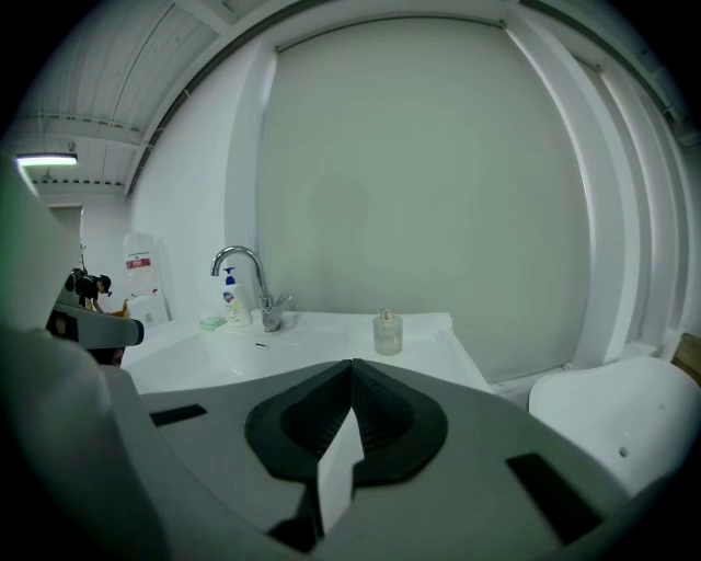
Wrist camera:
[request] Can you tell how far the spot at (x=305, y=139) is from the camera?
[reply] 53.8 cm
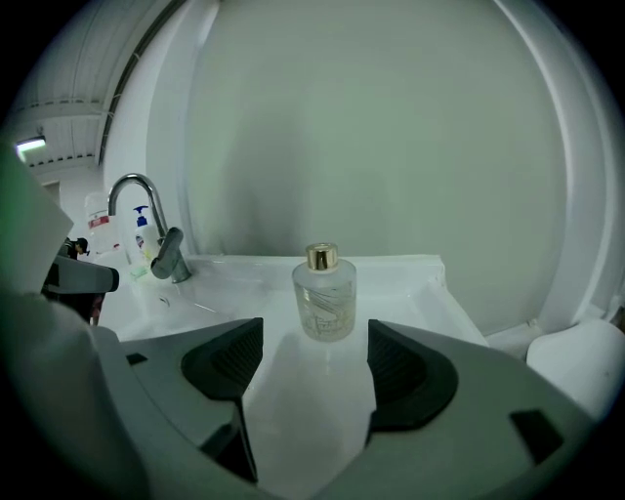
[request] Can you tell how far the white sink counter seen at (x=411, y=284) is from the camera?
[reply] 18.2 cm
